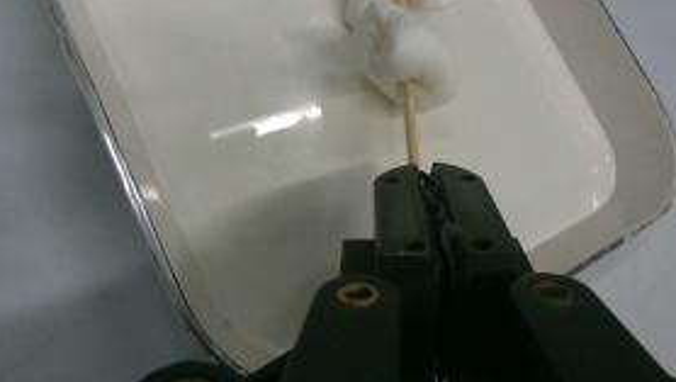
I want to know how far the wooden skewer at [412, 125] is from point [203, 344].
about 72 mm
Which sits further from the lens, point [584, 173] or the wooden skewer at [412, 125]?
point [584, 173]
how far away is point [482, 290] from the camera in this shot
about 76 mm
Tell me the distance between the camera and point [285, 298].
about 112 mm
How far into the scene is point [215, 135], counting from the camera?
about 119 mm
For the log: distance between point [215, 135] and point [285, 298]?
about 39 mm
Out of point [203, 344] and point [606, 152], which is closer in?
point [203, 344]
